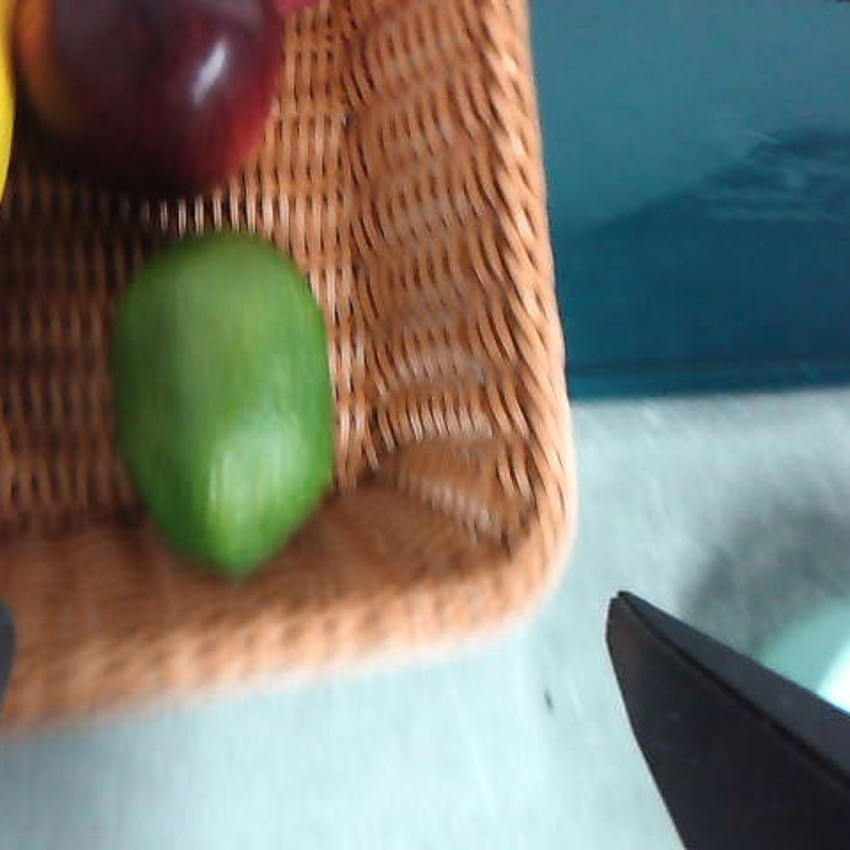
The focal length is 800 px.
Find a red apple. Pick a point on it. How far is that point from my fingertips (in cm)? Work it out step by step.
Where the fingertips would meet: at (321, 618), depth ≈ 12.3 cm
Red apple: at (156, 89), depth ≈ 18.4 cm
Forward = object depth − fingertip depth = 18.4 − 12.3 = 6.1 cm
Right of the fingertips ≈ -3.7 cm
Down from the fingertips ≈ -10.6 cm
Total distance = √(forward² + right² + down²) = √(6.1² + (-3.7)² + (-10.6)²) = 12.8 cm
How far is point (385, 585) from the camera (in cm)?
20.1
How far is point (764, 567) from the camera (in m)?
0.30
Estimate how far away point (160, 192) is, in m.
0.21
